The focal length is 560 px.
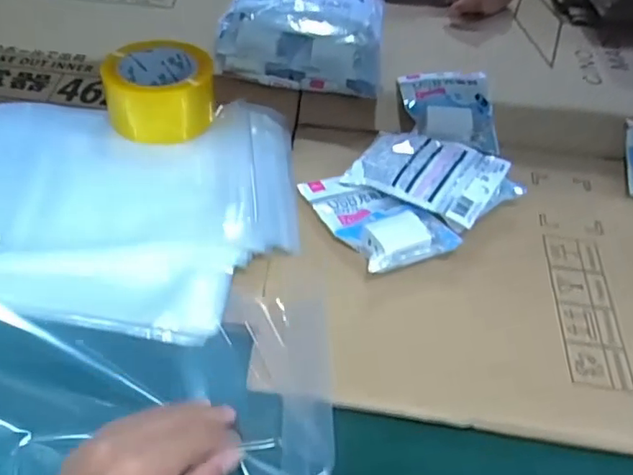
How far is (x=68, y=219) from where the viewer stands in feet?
1.528

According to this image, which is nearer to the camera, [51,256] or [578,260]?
[51,256]

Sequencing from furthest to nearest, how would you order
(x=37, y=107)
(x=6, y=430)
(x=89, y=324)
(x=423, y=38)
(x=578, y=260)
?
(x=423, y=38)
(x=37, y=107)
(x=578, y=260)
(x=89, y=324)
(x=6, y=430)

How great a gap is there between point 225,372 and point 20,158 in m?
0.298

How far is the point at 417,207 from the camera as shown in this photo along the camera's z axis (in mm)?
508

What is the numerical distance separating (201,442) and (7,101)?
466mm

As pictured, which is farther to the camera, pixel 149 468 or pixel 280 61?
pixel 280 61

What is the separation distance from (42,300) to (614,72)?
27.07 inches

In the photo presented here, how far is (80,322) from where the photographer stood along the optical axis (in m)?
0.407

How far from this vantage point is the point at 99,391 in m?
0.358

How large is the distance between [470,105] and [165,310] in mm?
383

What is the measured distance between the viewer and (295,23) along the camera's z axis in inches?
24.02

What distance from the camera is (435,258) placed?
1.613 ft

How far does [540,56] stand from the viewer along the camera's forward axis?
73.0 centimetres

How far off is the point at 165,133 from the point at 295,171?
137 millimetres

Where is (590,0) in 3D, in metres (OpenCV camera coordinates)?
(0.342, -0.299, 0.769)

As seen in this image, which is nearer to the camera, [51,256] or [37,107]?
[51,256]

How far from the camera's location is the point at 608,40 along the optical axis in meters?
0.774

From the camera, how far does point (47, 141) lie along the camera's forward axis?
534 mm

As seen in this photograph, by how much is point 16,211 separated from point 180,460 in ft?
0.956

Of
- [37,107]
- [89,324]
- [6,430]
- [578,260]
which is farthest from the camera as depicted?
[37,107]

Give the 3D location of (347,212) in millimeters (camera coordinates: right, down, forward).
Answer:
(26, -22, 517)

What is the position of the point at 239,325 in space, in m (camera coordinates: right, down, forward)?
(-0.062, 0.069, 0.428)
